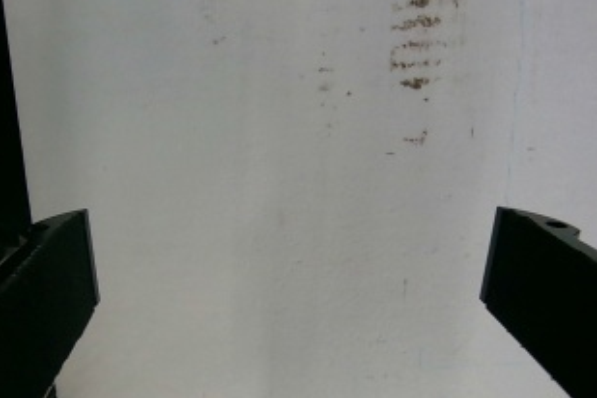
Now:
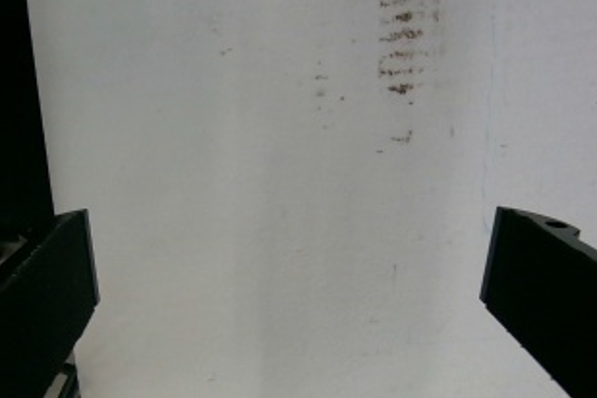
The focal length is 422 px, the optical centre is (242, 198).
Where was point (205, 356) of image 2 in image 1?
[195, 375]
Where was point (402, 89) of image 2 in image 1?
[417, 84]
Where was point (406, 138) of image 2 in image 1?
[420, 138]
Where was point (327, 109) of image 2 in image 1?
[332, 105]
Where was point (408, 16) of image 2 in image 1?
[424, 1]
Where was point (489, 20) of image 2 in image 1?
[517, 6]
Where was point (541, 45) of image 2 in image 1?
[577, 35]
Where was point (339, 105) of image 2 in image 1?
[345, 101]
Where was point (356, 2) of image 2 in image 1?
out of view
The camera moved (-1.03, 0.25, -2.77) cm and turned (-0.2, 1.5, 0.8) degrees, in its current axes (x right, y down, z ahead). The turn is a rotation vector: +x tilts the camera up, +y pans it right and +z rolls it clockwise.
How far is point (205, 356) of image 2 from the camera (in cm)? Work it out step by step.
Match in image 1: (195, 375)
Lens distortion: small
Corrected for the turn = (195, 375) rotated by (0.2, -1.5, -0.8) degrees = (186, 375)
Parallax in x = 186 - 205 = -19 px
Pixels from centre = 186 - 242 = -56 px
Depth = (focal length · move right - pixels from centre · move ahead) / parallax = (422 · (-1.03) - (-56) · (-2.77)) / (-19) = (-434.66 - 155.12) / (-19) = -589.78 / (-19) = 31.0 cm
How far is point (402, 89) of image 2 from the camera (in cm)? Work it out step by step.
Match in image 1: (417, 84)
Lens distortion: small
Corrected for the turn = (417, 84) rotated by (0.2, -1.5, -0.8) degrees = (403, 81)
Parallax in y = 81 - 89 = -8 px, too small to triangulate
Depth by eye ≈ 27.8 cm
